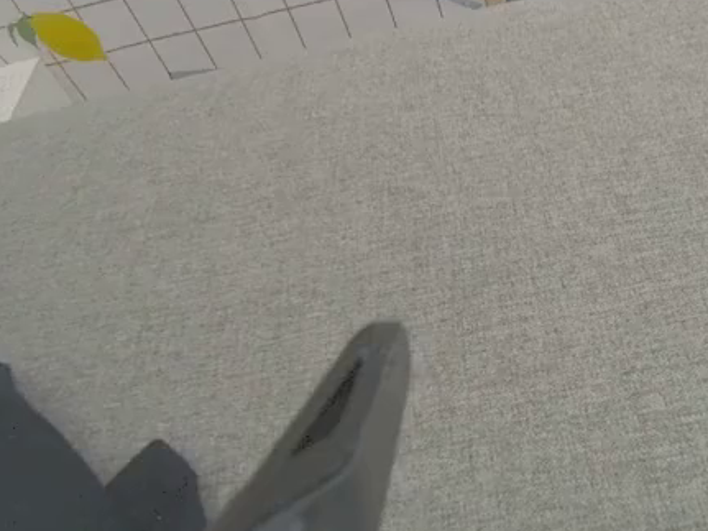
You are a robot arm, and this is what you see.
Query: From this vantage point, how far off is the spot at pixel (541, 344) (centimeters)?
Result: 19.5
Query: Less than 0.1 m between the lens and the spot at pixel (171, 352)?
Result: No.
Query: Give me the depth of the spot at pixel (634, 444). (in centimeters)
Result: 17.0
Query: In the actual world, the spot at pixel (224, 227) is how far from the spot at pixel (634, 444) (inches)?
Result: 5.8
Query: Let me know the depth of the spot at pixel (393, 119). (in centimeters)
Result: 28.5
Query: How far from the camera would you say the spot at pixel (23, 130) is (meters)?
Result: 0.365
